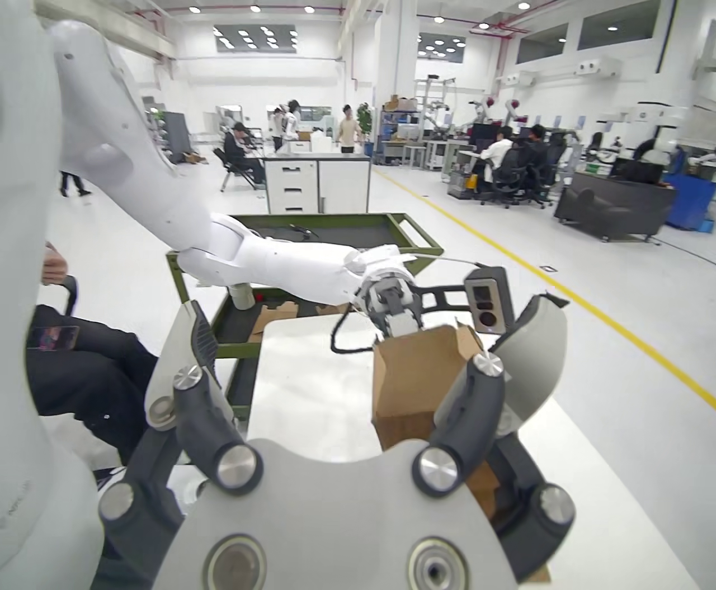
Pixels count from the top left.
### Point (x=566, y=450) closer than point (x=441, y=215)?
yes

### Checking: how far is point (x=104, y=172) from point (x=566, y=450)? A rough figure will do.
0.78 m

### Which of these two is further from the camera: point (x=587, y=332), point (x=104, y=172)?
point (x=587, y=332)

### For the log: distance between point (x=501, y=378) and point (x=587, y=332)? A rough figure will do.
2.24 m

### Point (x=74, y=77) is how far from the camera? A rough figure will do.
0.22 m

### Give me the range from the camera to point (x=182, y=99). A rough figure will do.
5.15 m

